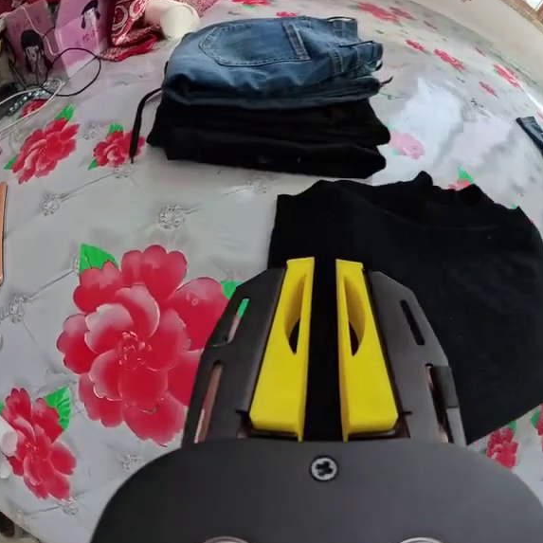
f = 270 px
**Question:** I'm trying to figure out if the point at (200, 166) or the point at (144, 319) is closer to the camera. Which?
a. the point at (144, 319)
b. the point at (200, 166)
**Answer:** a

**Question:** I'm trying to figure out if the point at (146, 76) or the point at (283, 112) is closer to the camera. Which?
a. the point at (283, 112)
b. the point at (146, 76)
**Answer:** a

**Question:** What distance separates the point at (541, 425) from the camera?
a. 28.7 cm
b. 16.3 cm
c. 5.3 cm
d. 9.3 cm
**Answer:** a

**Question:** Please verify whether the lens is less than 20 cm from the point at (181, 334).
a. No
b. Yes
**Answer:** a

